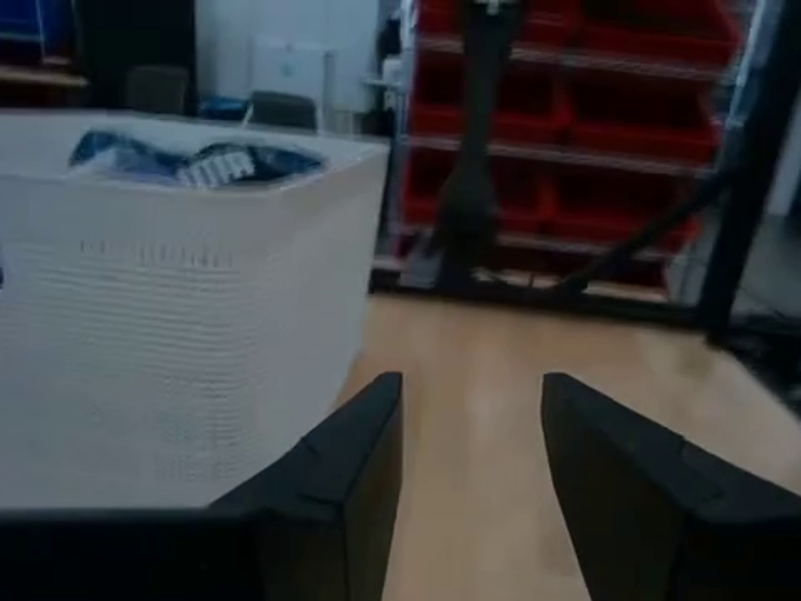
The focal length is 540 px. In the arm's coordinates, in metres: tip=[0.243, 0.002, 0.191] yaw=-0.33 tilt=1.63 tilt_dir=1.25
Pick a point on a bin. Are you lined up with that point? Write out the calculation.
Bin: pixel (129, 284)
Spot straight below the gripper: below the image
Error right in the image: about -0.129 m
Error up in the image: about 0.108 m
Image right, in the arm's axes = (cos(yaw), sin(yaw)) = (cos(-0.33), sin(-0.33)) = (0.946, -0.324)
Image up, in the arm's axes = (-sin(yaw), cos(yaw)) = (0.324, 0.946)
Move = error right * image right + error up * image up = -0.129 * (0.946, -0.324) + 0.108 * (0.324, 0.946) = (-0.087, 0.144) m
Target = tip + move = (0.243, 0.002) + (-0.087, 0.144) = (0.156, 0.146) m
Length of the move = sqrt((-0.087)^2 + 0.144^2) = 0.168 m
Lined up (within 0.02 m)? 0.168 >= 0.02, so no
